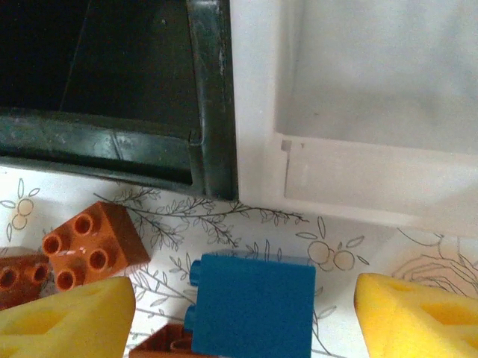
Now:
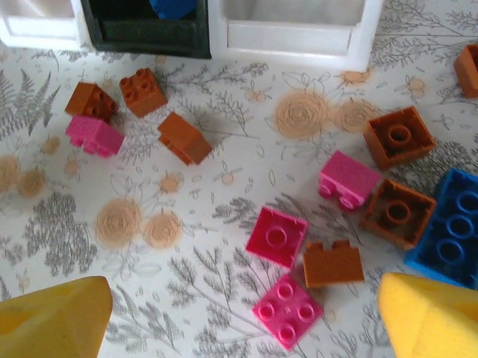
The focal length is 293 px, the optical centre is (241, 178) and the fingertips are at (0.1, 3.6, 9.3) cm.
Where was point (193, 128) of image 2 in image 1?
out of view
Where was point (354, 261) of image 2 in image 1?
out of view
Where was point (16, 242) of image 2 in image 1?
out of view
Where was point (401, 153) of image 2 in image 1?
out of view
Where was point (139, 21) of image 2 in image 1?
[62, 120]
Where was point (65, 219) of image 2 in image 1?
out of view
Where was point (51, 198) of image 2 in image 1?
out of view
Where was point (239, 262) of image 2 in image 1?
out of view
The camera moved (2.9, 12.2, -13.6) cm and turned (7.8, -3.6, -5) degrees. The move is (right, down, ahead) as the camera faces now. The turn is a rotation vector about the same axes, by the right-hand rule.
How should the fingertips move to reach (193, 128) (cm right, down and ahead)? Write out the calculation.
In image 1: out of view, so can't triangulate
Depth ≈ 21.5 cm
Right of the camera = (x - centre x) · depth / focal length = (193 - 241) · 21.5 / 293 = -3.5 cm
Down from the camera = (y - centre y) · depth / focal length = (128 - 178) · 21.5 / 293 = -3.7 cm
From the fingertips = (right, down, depth) - fingertips = (-3.5, -3.7, 21.5) - (0.1, 3.6, 9.3) = (-3.6, -7.3, 12.2) cm
Between the fingers? no
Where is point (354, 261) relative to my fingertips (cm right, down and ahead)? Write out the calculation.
In image 1: out of view, so can't triangulate
Depth ≈ 16.2 cm
Right of the camera = (x - centre x) · depth / focal length = (354 - 241) · 16.2 / 293 = 6.2 cm
Down from the camera = (y - centre y) · depth / focal length = (261 - 178) · 16.2 / 293 = 4.6 cm
From the fingertips = (right, down, depth) - fingertips = (6.2, 4.6, 16.2) - (0.1, 3.6, 9.3) = (6.1, 1.0, 6.9) cm
Between the fingers? no
